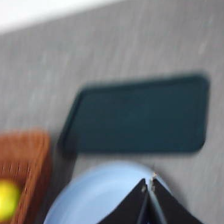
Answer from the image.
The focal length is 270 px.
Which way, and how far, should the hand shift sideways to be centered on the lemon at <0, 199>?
Left by 22.6 cm.

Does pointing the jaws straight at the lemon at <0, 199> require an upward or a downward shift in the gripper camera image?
Down.

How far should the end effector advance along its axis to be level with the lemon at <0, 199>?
25.0 cm.

